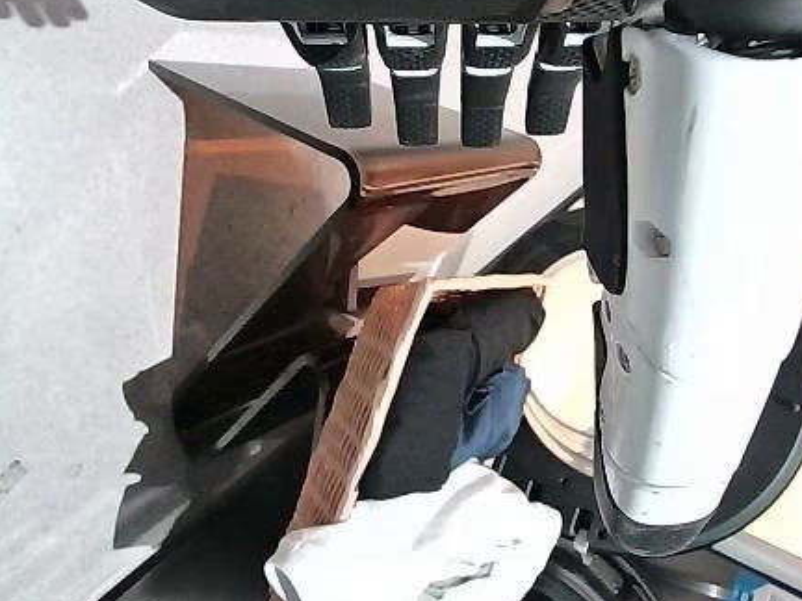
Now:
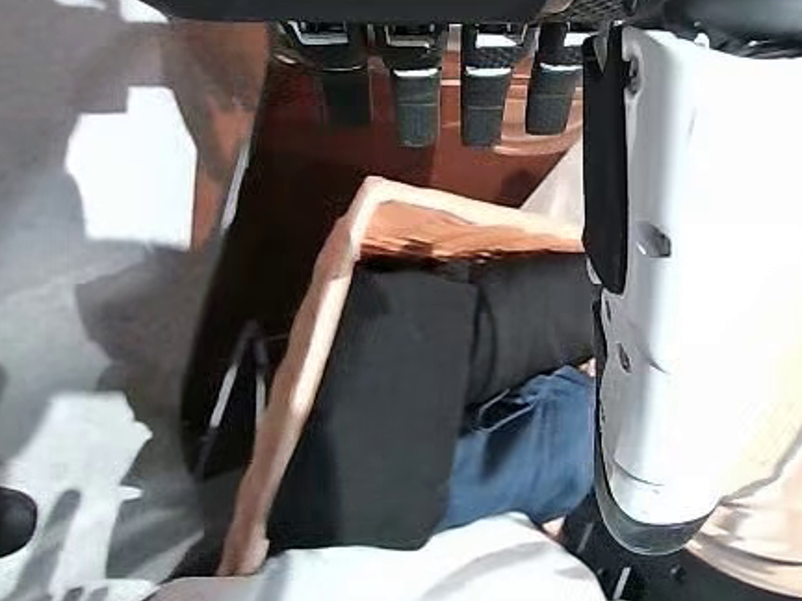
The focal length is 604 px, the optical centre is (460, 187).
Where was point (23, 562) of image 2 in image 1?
[48, 548]
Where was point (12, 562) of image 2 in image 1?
[39, 549]
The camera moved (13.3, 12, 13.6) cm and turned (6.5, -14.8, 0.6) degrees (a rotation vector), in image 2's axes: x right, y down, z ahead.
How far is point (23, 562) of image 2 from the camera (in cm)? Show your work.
Match in image 1: (48, 548)
Lens distortion: small
Corrected for the turn = (48, 548) rotated by (-6.5, 14.8, -0.6) degrees = (230, 596)
Shift in x = 230 - 23 = 207 px
Pixels from centre = 230 - 460 = -230 px
Depth = (focal length * move right - pixels from centre * move ahead) / shift = (604 * 13.3 - (-230) * 13.6) / 207 = (8033.2 - (-3128)) / 207 = 11161.2 / 207 = 53.9 cm
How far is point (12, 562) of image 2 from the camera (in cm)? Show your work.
Match in image 1: (39, 549)
Lens distortion: small
Corrected for the turn = (39, 549) rotated by (-6.5, 14.8, -0.6) degrees = (222, 595)
Shift in x = 222 - 12 = 210 px
Pixels from centre = 222 - 460 = -238 px
Depth = (focal length * move right - pixels from centre * move ahead) / shift = (604 * 13.3 - (-238) * 13.6) / 210 = (8033.2 - (-3236.8)) / 210 = 11270 / 210 = 53.7 cm
